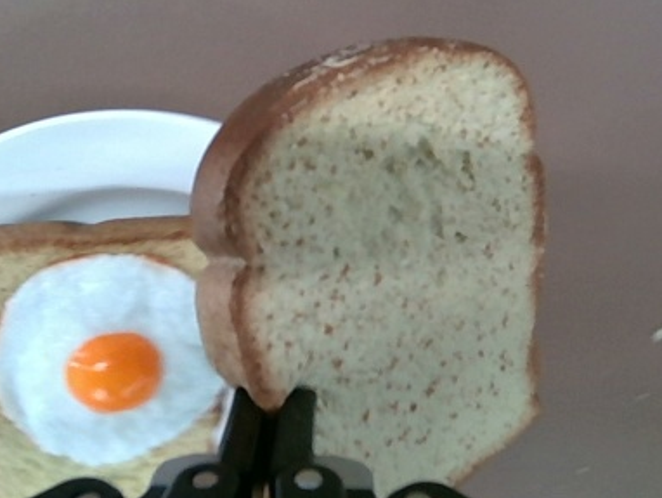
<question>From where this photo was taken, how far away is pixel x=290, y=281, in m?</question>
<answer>0.143 metres</answer>
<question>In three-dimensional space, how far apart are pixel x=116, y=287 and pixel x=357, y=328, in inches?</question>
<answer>5.2 inches</answer>
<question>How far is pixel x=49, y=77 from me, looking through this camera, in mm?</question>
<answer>258 millimetres</answer>
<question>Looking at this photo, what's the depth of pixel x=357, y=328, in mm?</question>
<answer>154 millimetres</answer>
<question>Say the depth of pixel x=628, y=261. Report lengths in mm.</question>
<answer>332 millimetres</answer>
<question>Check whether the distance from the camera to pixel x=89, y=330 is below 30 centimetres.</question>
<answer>Yes</answer>
